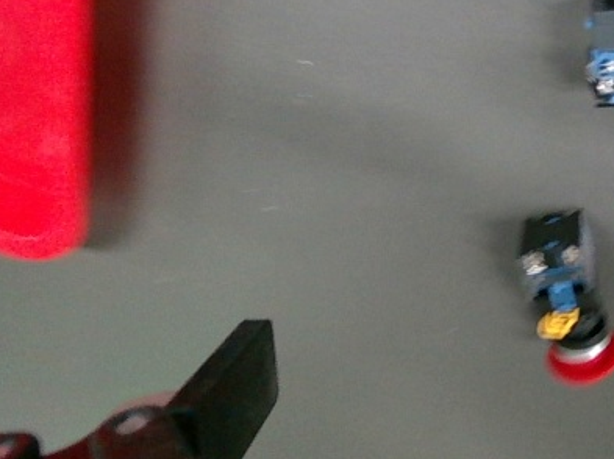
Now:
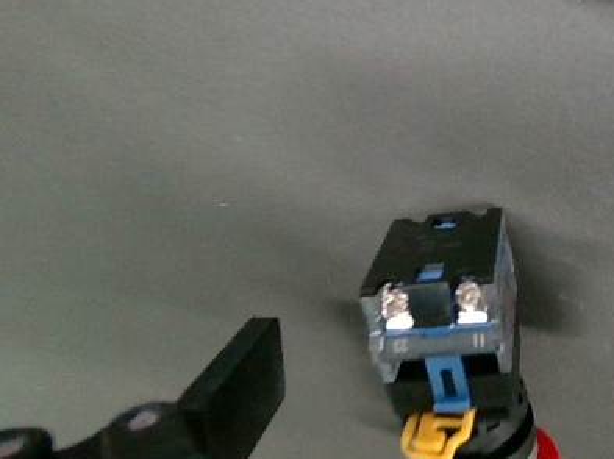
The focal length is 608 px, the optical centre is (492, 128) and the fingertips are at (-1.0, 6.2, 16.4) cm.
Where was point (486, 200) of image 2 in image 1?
[574, 204]
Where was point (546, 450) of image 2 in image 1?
out of view
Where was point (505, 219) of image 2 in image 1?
[585, 213]
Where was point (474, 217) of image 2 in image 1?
[568, 215]
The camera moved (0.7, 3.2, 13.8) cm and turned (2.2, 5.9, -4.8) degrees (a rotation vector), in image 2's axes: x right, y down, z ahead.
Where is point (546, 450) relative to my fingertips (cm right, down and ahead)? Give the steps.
In image 1: out of view, so can't triangulate
Depth ≈ 15.1 cm
Right of the camera = (x − centre x) × depth ÷ focal length = (546 − 492) × 15.1 ÷ 608 = 1.3 cm
Down from the camera = (y − centre y) × depth ÷ focal length = (450 − 128) × 15.1 ÷ 608 = 8.0 cm
Offset = (right, down, depth) − fingertips = (1.3, 8.0, 15.1) − (-1.0, 6.2, 16.4) = (2.3, 1.8, -1.3) cm
Between the fingers? maybe
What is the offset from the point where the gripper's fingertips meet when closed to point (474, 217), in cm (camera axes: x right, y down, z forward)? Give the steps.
In image 1: (568, 215)
Lens distortion: small
Without the rotation = (568, 215) rotated by (-2.2, -5.9, 4.8) degrees = (497, 242)
Shift in y = 242 − 217 = 25 px
Pixels from centre = 242 − 128 = 114 px
Depth = (focal length × move down − pixels from centre × move ahead) ÷ shift = (608 × 3.2 − 114 × 13.8) ÷ 25 = (1945.6 − 1573.2) ÷ 25 = 372.4 ÷ 25 = 14.9 cm
Right of the camera = (x − centre x) × depth ÷ focal length = (474 − 492) × 14.9 ÷ 608 = -0.4 cm
Down from the camera = (y − centre y) × depth ÷ focal length = (217 − 128) × 14.9 ÷ 608 = 2.2 cm
Offset = (right, down, depth) − fingertips = (-0.4, 2.2, 14.9) − (-1.0, 6.2, 16.4) = (0.6, -4.0, -1.5) cm
Between the fingers? no
